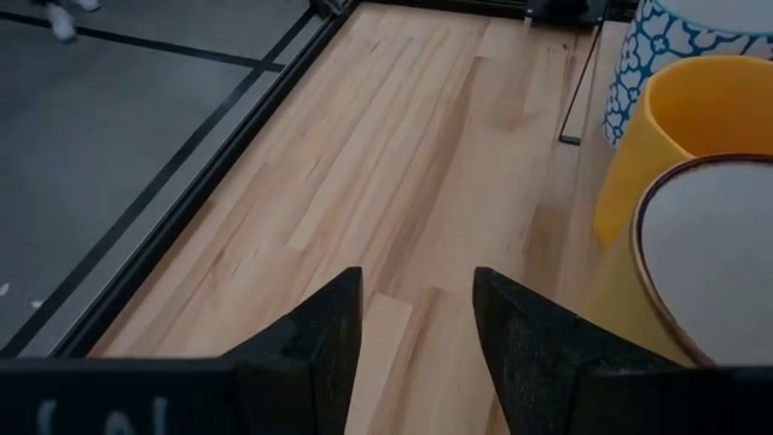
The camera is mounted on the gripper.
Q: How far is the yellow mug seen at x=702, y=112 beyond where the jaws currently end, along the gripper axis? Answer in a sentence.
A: Ignoring sideways offset, the yellow mug seen at x=702, y=112 is ahead of the fingertips along the gripper's pointing direction by 0.122 m.
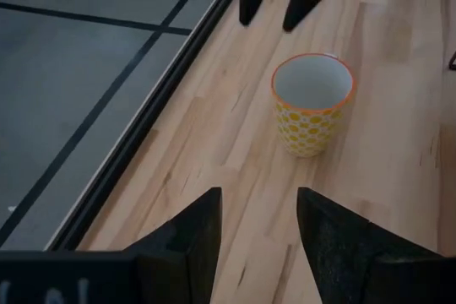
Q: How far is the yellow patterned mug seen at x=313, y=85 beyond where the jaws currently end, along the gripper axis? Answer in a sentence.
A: Ignoring sideways offset, the yellow patterned mug seen at x=313, y=85 is ahead of the fingertips along the gripper's pointing direction by 0.236 m.
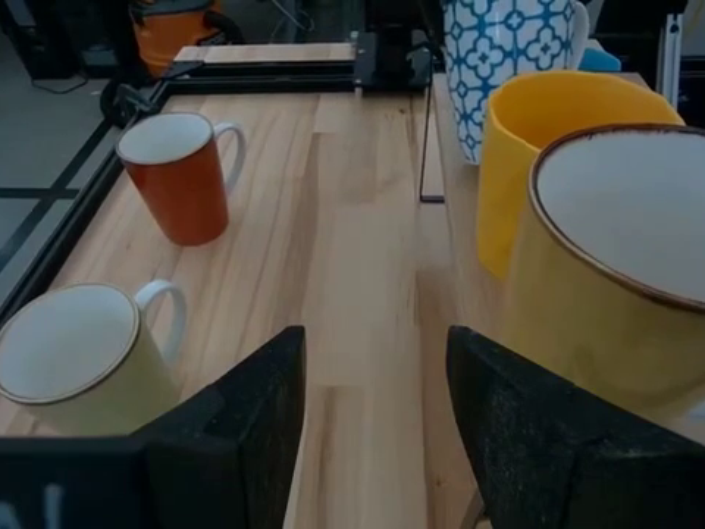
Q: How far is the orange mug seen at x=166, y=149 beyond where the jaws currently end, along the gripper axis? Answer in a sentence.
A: Ignoring sideways offset, the orange mug seen at x=166, y=149 is ahead of the fingertips along the gripper's pointing direction by 0.373 m.
